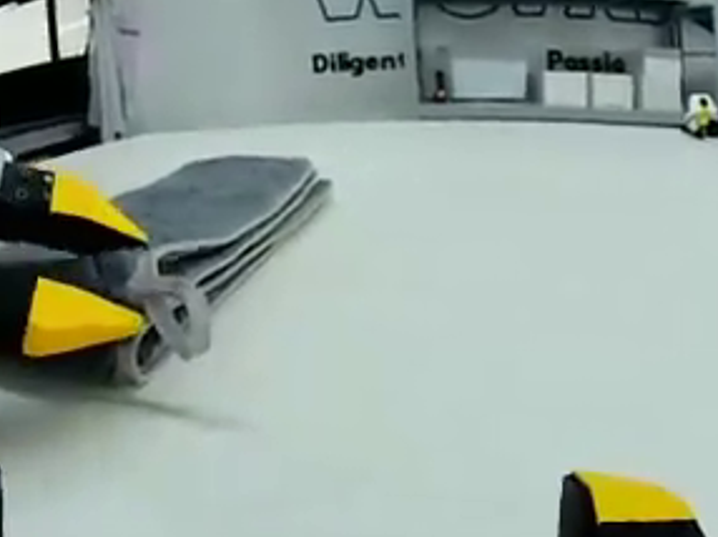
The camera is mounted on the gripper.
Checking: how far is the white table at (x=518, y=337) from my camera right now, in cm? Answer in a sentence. Looking through the camera, the white table at (x=518, y=337) is about 24.4 centimetres away.
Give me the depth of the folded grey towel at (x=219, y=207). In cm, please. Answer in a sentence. The photo places the folded grey towel at (x=219, y=207) at a depth of 36.4 centimetres.
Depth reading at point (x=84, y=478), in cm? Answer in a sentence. The estimated depth of point (x=84, y=478) from the camera is 15.2 centimetres.
